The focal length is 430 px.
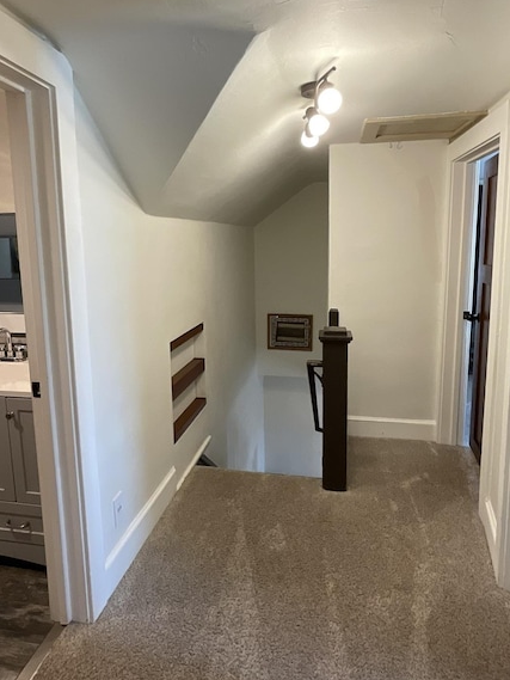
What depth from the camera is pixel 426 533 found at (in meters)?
2.25

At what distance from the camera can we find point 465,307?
278 centimetres

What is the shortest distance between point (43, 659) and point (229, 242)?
3073 millimetres

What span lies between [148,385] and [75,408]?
0.68 m

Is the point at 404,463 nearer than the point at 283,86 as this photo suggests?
No

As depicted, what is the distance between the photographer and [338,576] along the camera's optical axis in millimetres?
1985

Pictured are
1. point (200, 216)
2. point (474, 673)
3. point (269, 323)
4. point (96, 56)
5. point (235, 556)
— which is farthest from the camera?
point (269, 323)

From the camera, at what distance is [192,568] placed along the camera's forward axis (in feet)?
6.69

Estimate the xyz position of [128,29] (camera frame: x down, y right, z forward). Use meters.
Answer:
(-0.91, -0.37, 1.15)

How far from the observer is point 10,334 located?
7.99 feet

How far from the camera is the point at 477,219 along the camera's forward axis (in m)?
2.69

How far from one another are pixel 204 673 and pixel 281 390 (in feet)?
13.5

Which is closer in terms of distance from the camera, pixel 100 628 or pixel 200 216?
pixel 100 628

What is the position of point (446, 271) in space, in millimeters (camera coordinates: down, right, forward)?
(-467, 1258, 2840)

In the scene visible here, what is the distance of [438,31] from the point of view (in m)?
1.26

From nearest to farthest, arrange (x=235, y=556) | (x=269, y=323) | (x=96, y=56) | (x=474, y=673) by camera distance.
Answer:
1. (x=96, y=56)
2. (x=474, y=673)
3. (x=235, y=556)
4. (x=269, y=323)

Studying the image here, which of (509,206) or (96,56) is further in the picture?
(509,206)

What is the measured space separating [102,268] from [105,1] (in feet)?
3.02

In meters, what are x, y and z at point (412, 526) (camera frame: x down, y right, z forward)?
(0.91, 0.79, 2.30)

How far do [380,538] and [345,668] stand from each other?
0.70 meters

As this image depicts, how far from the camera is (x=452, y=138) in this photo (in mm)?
2585

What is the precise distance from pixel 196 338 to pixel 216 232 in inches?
35.7

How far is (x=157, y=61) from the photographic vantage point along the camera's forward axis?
1254 millimetres
